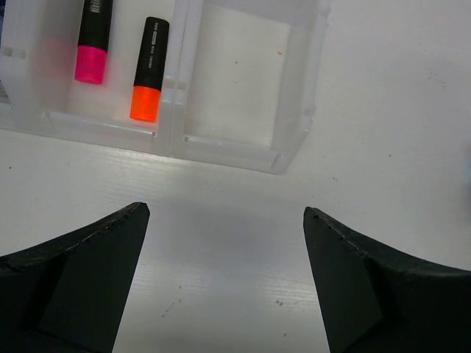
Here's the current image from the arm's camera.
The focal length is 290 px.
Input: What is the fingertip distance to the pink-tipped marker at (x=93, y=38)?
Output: about 9.4 inches
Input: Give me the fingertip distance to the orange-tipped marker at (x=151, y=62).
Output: about 8.1 inches
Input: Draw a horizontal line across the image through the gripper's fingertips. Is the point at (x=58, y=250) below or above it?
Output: below
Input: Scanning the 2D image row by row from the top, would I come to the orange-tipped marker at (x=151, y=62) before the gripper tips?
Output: yes
